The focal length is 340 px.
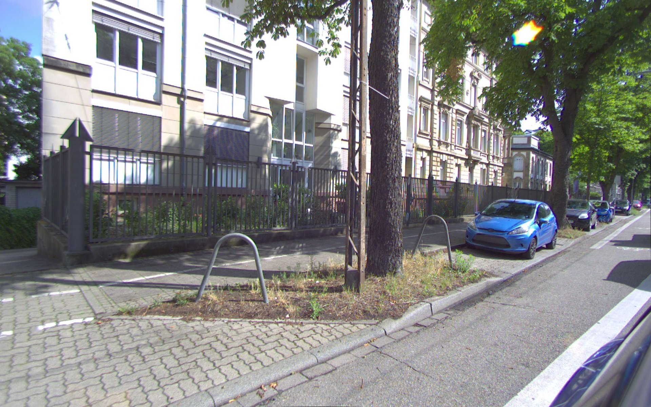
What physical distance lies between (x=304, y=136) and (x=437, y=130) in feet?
44.8

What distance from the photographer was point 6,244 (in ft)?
45.5

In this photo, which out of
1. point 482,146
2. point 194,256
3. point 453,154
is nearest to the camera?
point 194,256

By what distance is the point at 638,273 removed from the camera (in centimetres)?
674

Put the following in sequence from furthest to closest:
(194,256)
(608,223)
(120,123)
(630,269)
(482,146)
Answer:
1. (482,146)
2. (608,223)
3. (120,123)
4. (630,269)
5. (194,256)

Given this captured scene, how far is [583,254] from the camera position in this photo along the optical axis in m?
9.38

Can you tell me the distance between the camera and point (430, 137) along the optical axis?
86.7ft

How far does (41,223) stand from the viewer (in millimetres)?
9133

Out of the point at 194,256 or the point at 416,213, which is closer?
the point at 194,256

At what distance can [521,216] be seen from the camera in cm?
934

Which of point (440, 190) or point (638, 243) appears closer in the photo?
point (638, 243)

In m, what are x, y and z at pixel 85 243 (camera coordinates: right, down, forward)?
(-4.35, 0.77, 6.23)

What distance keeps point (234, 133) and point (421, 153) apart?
15.2m

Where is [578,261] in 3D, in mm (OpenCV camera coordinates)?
(6284, 1446, 8218)

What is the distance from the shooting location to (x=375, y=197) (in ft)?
17.6

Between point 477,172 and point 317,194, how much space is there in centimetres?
2789

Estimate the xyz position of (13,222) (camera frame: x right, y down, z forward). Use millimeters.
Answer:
(-13075, 930, 14309)

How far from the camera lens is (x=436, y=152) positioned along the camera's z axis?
26888 mm

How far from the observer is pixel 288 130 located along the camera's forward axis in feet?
67.7

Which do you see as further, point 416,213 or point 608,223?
point 608,223

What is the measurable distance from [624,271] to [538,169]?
49.1 metres

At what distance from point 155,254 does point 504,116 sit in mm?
15982

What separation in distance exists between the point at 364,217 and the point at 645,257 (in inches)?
346
